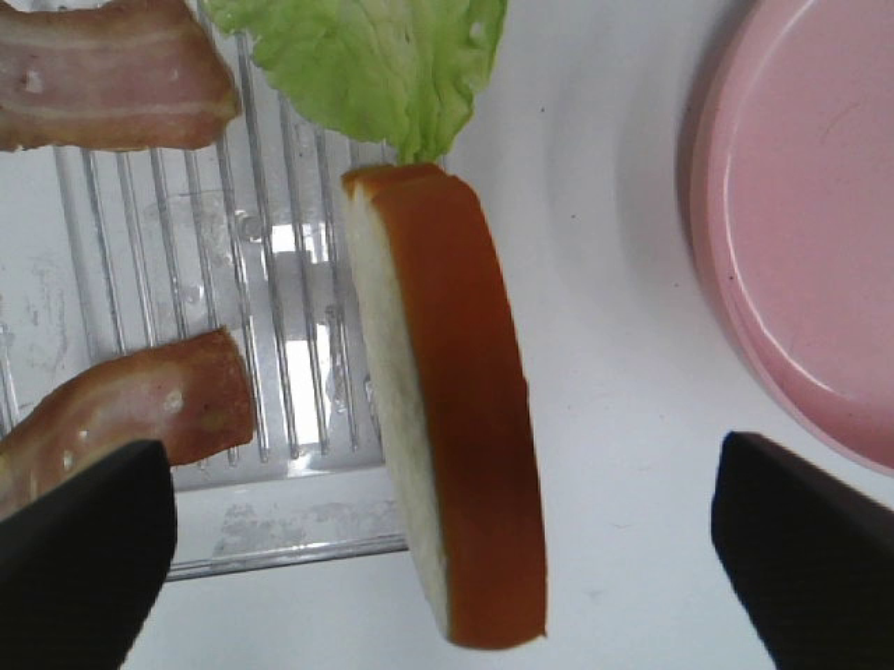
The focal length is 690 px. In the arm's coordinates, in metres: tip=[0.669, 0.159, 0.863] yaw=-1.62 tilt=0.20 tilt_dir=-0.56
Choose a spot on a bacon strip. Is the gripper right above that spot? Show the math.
Bacon strip: pixel (182, 394)
Going straight down, the gripper lands at: (443, 485)
Gap right in the picture ≈ -0.077 m
Gap up in the picture ≈ -0.024 m (measured parallel to the ground, though from here the point appears above the landing spot)
Picture right, in the arm's axes = (cos(yaw), sin(yaw)) = (cos(-1.62), sin(-1.62)) = (-0.049, -0.999)
Picture up, in the arm's axes = (-sin(yaw), cos(yaw)) = (0.999, -0.049)
Move = gap right · picture right + gap up · picture up = -0.077 · (-0.049, -0.999) + (-0.024) · (0.999, -0.049) = (-0.020, 0.078) m
New position = tip + move = (0.669, 0.159) + (-0.020, 0.078) = (0.649, 0.237) m
Distance to move = √((-0.020)² + 0.078²) = 0.081 m
Lined up (within 0.02 m)? 0.081 ≥ 0.02, so no
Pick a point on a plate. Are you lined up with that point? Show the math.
Plate: pixel (792, 166)
Going straight down, the gripper lands at: (443, 485)
Gap right in the picture ≈ 0.139 m
Gap up in the picture ≈ 0.059 m
Picture right, in the arm's axes = (cos(yaw), sin(yaw)) = (cos(-1.62), sin(-1.62)) = (-0.049, -0.999)
Picture up, in the arm's axes = (-sin(yaw), cos(yaw)) = (0.999, -0.049)
Move = gap right · picture right + gap up · picture up = 0.139 · (-0.049, -0.999) + 0.059 · (0.999, -0.049) = (0.052, -0.142) m
New position = tip + move = (0.669, 0.159) + (0.052, -0.142) = (0.721, 0.017) m
Distance to move = √(0.052² + (-0.142)²) = 0.151 m
Lined up (within 0.02 m)? 0.151 ≥ 0.02, so no
